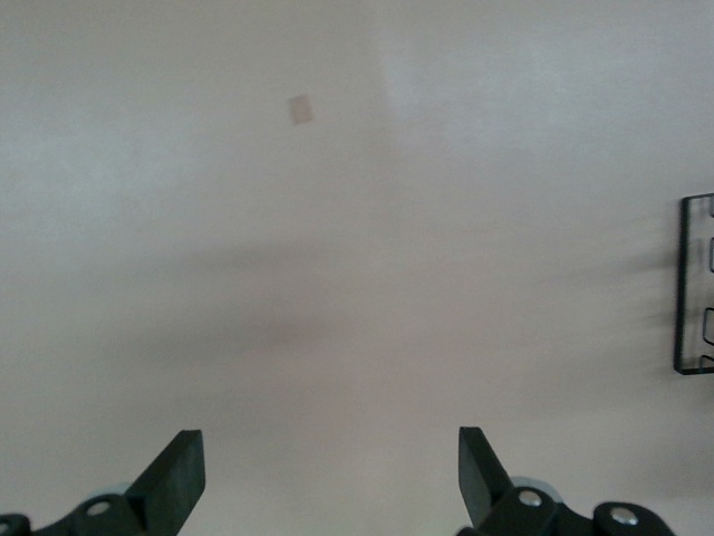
[INFO] the rack at pixel (x=694, y=285) observed depth: 530 millimeters
[INFO] the rack at pixel (x=694, y=285) ↔ the spot at pixel (x=262, y=214) distance: 540 millimeters
[INFO] the spot at pixel (x=76, y=426) depth from viewpoint: 615 millimeters
[INFO] the spot at pixel (x=144, y=415) depth from viewpoint: 607 millimeters
[INFO] the spot at pixel (x=187, y=27) distance from the spot at pixel (x=343, y=51): 177 millimeters
[INFO] estimated depth of the spot at pixel (x=343, y=51): 482 millimeters
[INFO] viewer distance to the spot at pixel (x=258, y=450): 613 millimeters
